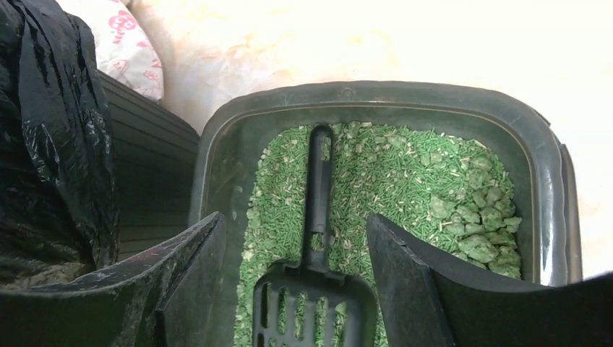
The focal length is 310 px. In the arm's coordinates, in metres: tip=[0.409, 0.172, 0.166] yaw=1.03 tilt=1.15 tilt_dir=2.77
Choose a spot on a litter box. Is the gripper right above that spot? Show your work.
Litter box: at (467, 112)
Spot straight below the gripper: (353, 233)
Offset right in the image: about 0.082 m
Offset up in the image: about 0.055 m
Image right, in the arm's axes = (cos(yaw), sin(yaw)) = (cos(1.03), sin(1.03)) = (0.515, 0.857)
Image up, in the arm's axes = (-sin(yaw), cos(yaw)) = (-0.857, 0.515)
Move = offset right * image right + offset up * image up = 0.082 * (0.515, 0.857) + 0.055 * (-0.857, 0.515) = (-0.005, 0.099) m
New position = tip + move = (0.409, 0.172) + (-0.005, 0.099) = (0.404, 0.271) m
Length of the move = sqrt((-0.005)^2 + 0.099^2) = 0.099 m
Lined up (within 0.02 m)? 0.099 >= 0.02, so no
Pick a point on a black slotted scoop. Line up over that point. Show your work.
Black slotted scoop: at (314, 301)
Spot straight below the gripper: (353, 233)
Offset right in the image: about -0.023 m
Offset up in the image: about -0.050 m
Image right, in the arm's axes = (cos(yaw), sin(yaw)) = (cos(1.03), sin(1.03)) = (0.515, 0.857)
Image up, in the arm's axes = (-sin(yaw), cos(yaw)) = (-0.857, 0.515)
Move = offset right * image right + offset up * image up = -0.023 * (0.515, 0.857) + (-0.050) * (-0.857, 0.515) = (0.031, -0.045) m
New position = tip + move = (0.409, 0.172) + (0.031, -0.045) = (0.440, 0.127) m
Length of the move = sqrt(0.031^2 + (-0.045)^2) = 0.055 m
Lined up before moving (within 0.02 m)? 0.055 >= 0.02, so no
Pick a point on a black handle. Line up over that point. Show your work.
Black handle: at (316, 236)
Spot straight below the gripper: (353, 233)
Offset right in the image: about -0.025 m
Offset up in the image: about -0.002 m
Image right, in the arm's axes = (cos(yaw), sin(yaw)) = (cos(1.03), sin(1.03)) = (0.515, 0.857)
Image up, in the arm's axes = (-sin(yaw), cos(yaw)) = (-0.857, 0.515)
Move = offset right * image right + offset up * image up = -0.025 * (0.515, 0.857) + (-0.002) * (-0.857, 0.515) = (-0.011, -0.022) m
New position = tip + move = (0.409, 0.172) + (-0.011, -0.022) = (0.398, 0.150) m
Length of the move = sqrt((-0.011)^2 + (-0.022)^2) = 0.025 m
Lined up before moving (within 0.02 m)? 0.025 >= 0.02, so no
